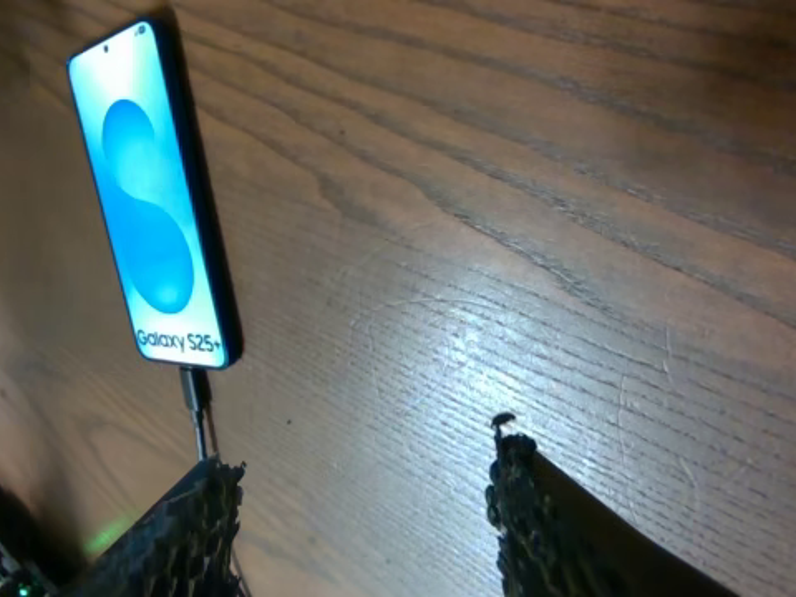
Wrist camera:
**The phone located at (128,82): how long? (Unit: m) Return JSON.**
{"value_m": 0.153}

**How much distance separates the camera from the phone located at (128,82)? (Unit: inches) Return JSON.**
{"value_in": 9.3}

